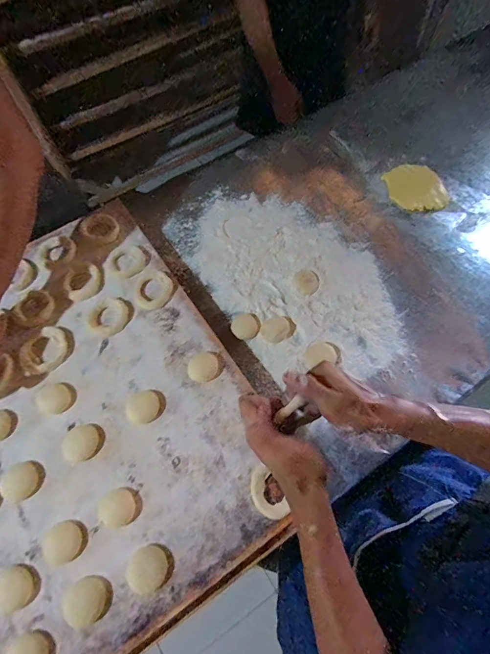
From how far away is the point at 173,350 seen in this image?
0.542m

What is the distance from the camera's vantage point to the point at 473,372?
55.1cm

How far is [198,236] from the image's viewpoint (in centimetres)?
67.0

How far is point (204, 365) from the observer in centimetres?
52.1

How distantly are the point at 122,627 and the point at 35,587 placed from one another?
0.378 ft

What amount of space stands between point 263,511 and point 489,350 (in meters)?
0.429

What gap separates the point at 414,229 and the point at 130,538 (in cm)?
66.6

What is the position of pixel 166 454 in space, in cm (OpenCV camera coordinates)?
(-10.6, 17.2, 48.1)

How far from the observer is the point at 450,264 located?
0.628 meters

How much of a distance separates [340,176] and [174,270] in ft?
1.268

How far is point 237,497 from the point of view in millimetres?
457

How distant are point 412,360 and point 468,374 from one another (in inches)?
3.26

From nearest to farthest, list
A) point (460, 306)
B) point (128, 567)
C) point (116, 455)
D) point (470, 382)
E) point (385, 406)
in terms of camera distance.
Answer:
point (385, 406), point (128, 567), point (116, 455), point (470, 382), point (460, 306)

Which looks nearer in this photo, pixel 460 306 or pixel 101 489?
pixel 101 489

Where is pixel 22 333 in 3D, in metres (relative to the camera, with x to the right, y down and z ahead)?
(-0.343, 0.010, 0.551)

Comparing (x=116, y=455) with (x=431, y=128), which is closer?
(x=116, y=455)

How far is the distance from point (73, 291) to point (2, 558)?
0.371 m

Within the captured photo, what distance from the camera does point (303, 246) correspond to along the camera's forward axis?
0.653 meters

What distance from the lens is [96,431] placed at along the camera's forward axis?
0.493 metres

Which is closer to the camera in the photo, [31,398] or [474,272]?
[31,398]

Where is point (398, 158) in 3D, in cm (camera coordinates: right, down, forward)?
(30.5, -33.6, 71.1)

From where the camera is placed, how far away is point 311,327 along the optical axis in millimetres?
591

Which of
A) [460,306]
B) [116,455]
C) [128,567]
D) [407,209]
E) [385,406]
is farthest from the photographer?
[407,209]
